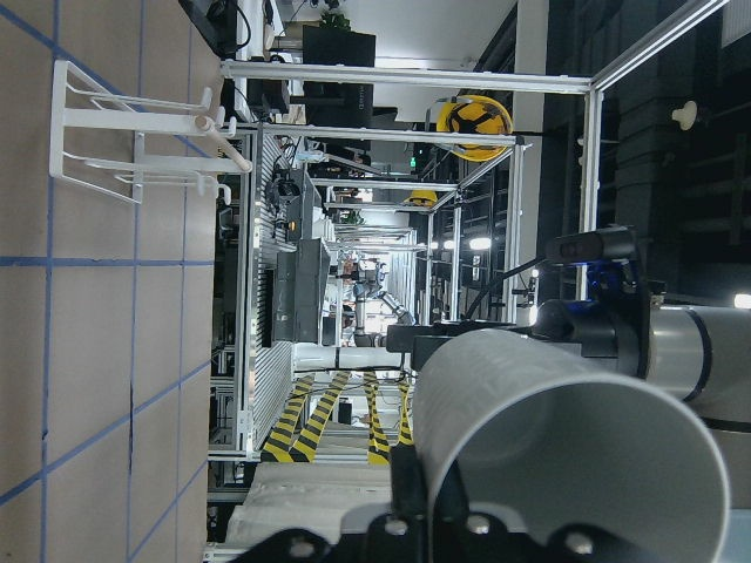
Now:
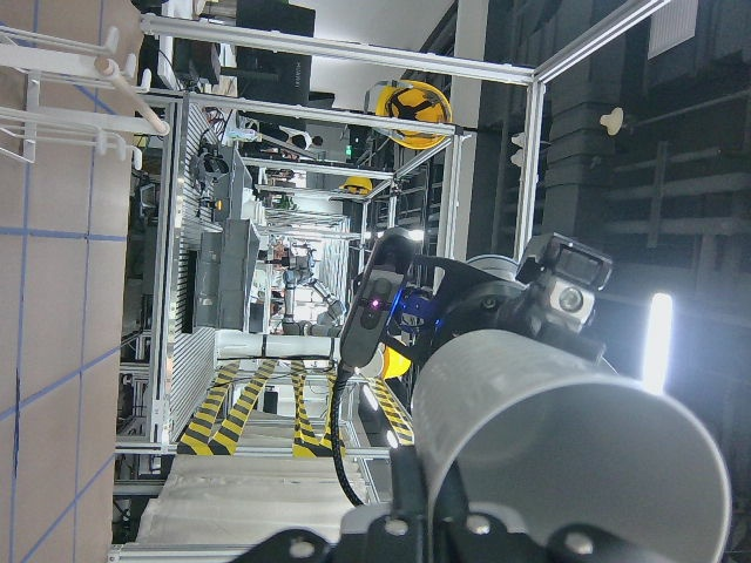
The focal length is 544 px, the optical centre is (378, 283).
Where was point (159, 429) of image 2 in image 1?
[244, 438]
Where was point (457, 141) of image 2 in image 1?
[518, 151]
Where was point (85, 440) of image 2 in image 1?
[184, 445]
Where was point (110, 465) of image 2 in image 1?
[204, 469]
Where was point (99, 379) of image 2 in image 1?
[194, 390]
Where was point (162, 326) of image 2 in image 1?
[244, 341]
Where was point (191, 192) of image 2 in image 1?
[267, 216]
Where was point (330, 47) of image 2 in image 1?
[391, 75]
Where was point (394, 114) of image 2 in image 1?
[455, 129]
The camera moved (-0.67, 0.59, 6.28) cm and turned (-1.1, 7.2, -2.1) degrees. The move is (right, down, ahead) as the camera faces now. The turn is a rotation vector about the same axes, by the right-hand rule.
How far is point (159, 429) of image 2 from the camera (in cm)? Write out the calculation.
Match in image 1: (244, 438)
Lens distortion: small
With the camera's turn undone = (244, 438) rotated by (1.1, -7.2, 2.1) degrees = (164, 426)
Shift in x = 164 − 159 = 5 px, too small to triangulate
Depth by eye ≈ 177.0 cm
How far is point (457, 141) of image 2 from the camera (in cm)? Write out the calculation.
Match in image 1: (518, 151)
Lens distortion: small
With the camera's turn undone = (518, 151) rotated by (1.1, -7.2, 2.1) degrees = (452, 147)
Shift in y = 147 − 141 = 6 px, too small to triangulate
Depth by eye ≈ 189.4 cm
